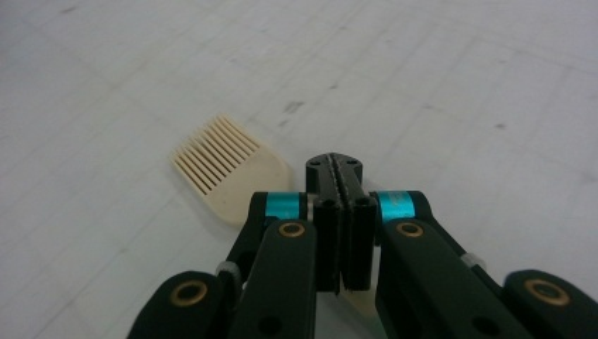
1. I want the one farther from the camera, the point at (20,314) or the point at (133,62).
the point at (133,62)
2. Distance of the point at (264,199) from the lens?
about 84 millimetres
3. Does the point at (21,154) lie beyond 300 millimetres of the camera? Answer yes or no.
no
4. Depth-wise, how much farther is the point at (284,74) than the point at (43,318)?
about 42 millimetres
